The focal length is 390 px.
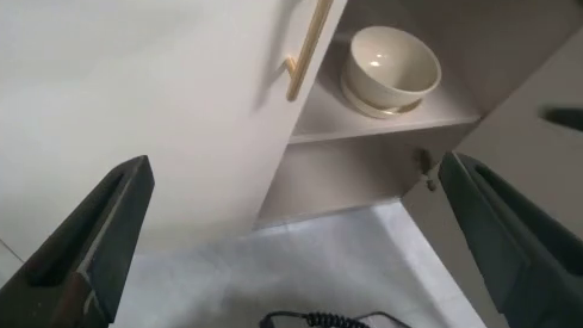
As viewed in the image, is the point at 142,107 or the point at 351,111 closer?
the point at 142,107

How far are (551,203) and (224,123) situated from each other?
1.725 ft

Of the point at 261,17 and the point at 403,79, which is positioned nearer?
the point at 261,17

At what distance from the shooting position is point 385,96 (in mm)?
588

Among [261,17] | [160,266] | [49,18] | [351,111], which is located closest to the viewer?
[49,18]

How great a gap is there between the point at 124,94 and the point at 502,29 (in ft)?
1.93

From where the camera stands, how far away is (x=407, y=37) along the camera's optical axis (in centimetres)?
64.9

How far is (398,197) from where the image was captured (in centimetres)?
90.8

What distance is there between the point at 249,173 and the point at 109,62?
29.0 centimetres

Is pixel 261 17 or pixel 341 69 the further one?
pixel 341 69

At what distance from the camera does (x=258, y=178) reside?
0.60m

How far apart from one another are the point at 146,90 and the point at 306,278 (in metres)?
0.65

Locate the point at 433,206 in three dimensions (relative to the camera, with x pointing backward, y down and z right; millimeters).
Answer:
(-832, 91, 296)

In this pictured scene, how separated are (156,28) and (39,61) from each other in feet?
0.30

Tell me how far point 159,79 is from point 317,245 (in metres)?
0.67

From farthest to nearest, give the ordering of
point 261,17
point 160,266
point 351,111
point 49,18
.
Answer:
point 160,266, point 351,111, point 261,17, point 49,18

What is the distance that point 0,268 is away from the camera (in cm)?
55.7

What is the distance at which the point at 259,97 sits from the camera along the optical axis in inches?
16.92

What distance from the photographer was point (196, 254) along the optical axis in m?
0.84

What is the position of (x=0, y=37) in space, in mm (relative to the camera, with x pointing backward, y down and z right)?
(-261, -88, -203)

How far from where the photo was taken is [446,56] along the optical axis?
0.76 metres

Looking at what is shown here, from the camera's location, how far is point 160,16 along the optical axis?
29.9 centimetres

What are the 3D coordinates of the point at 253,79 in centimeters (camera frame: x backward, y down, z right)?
(-40.2, -8.6, -4.1)
